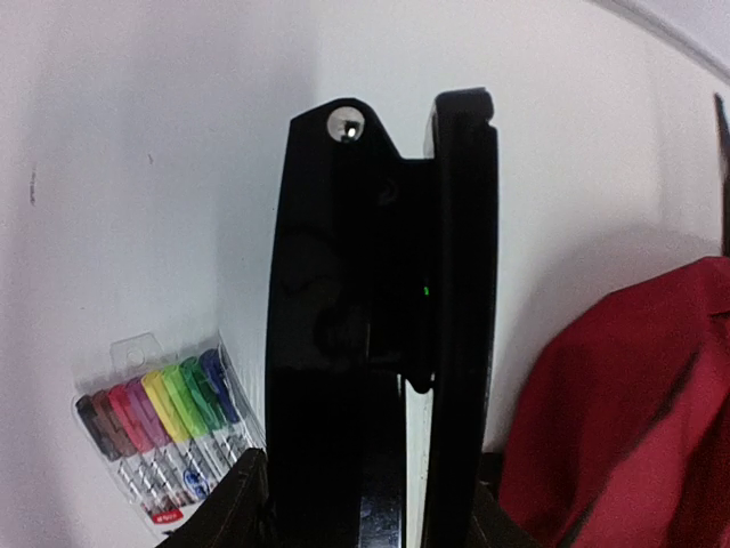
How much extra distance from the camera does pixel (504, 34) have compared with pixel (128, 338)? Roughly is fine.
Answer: about 32mm
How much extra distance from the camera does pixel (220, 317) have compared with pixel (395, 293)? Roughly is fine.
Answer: about 125mm
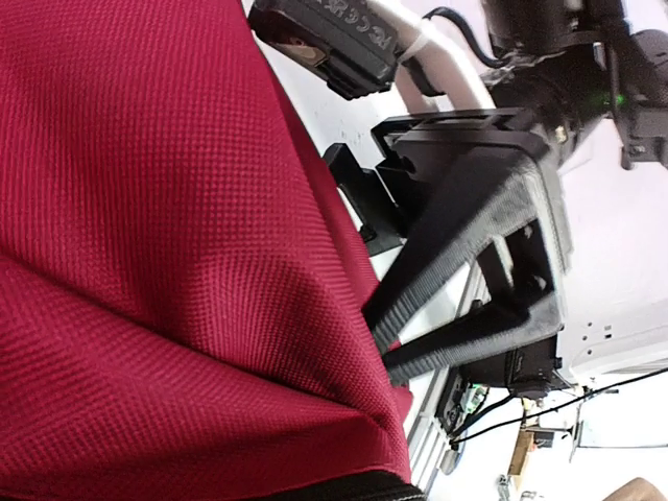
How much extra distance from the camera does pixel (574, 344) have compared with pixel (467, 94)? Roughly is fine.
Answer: about 196mm
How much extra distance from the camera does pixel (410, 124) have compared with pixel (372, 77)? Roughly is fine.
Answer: about 44mm
